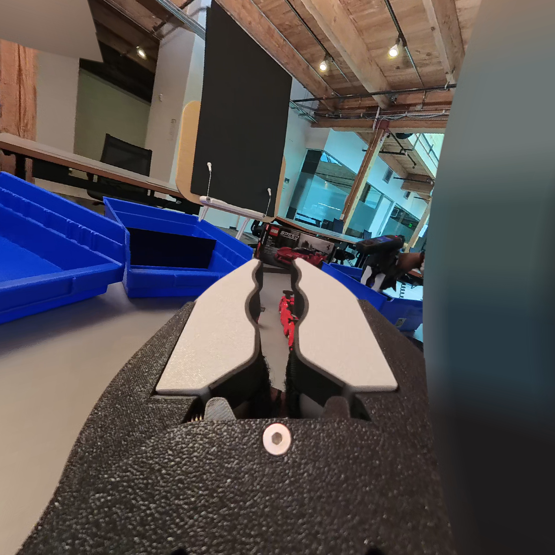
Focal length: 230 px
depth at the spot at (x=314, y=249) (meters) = 0.87
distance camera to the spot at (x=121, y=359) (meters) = 0.25
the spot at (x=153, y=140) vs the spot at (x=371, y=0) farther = spot at (x=153, y=140)
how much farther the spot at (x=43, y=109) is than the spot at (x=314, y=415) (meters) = 4.08
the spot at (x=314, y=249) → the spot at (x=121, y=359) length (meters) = 0.72
